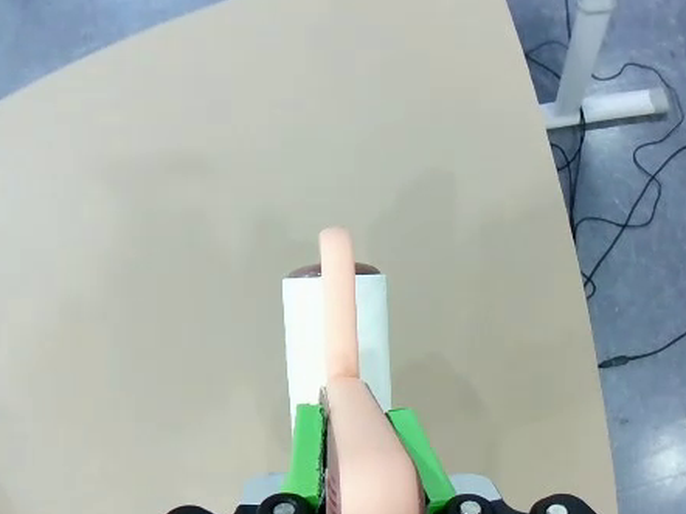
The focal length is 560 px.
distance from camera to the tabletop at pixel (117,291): 15 inches
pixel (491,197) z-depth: 12 inches
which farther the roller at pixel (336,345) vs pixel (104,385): pixel (104,385)
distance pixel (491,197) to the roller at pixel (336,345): 7 inches
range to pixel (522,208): 12 inches
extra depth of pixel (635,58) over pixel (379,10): 30 inches
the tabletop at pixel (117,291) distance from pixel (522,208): 11 inches
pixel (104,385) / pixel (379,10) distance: 12 inches
